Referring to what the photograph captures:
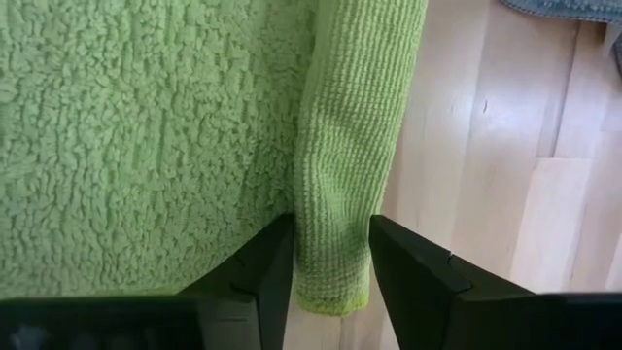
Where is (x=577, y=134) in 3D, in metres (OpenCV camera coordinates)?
(0.129, -0.020, 0.152)

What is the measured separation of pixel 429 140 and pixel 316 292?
7.2 cm

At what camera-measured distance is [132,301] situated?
1.34 inches

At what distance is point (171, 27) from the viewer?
0.086m

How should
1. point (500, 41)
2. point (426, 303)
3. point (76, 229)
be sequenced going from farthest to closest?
point (500, 41) > point (76, 229) > point (426, 303)

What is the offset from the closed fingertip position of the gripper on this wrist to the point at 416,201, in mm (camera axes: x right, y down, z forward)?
(32, -8, 20)

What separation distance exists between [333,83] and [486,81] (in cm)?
7.5

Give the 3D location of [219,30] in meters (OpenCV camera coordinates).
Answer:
(-0.027, -0.042, 0.090)

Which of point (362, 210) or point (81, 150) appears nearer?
point (81, 150)

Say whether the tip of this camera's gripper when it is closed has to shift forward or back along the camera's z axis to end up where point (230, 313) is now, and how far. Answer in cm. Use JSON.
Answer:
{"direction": "back", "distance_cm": 6.7}

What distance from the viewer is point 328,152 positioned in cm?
9.9

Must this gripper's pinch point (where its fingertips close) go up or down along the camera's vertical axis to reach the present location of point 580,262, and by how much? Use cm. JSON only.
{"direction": "down", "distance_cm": 3.1}

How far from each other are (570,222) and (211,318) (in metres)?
0.202

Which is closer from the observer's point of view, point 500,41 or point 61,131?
point 61,131

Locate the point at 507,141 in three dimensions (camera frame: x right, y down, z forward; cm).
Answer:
(8.7, -1.6, 14.0)

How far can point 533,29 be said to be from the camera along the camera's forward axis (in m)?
0.130

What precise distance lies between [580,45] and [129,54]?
0.178 m

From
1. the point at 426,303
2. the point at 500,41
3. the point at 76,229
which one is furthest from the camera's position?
the point at 500,41

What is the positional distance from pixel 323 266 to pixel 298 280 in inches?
0.42

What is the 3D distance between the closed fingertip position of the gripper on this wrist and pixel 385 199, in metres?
0.024

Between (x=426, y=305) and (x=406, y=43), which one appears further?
(x=406, y=43)

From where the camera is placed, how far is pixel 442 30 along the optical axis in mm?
117

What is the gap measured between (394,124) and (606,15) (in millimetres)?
105

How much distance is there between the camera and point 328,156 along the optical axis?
10.0 centimetres

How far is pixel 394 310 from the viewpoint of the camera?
87mm

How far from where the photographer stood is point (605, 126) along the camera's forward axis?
155 millimetres

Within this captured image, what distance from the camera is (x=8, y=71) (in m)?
0.078
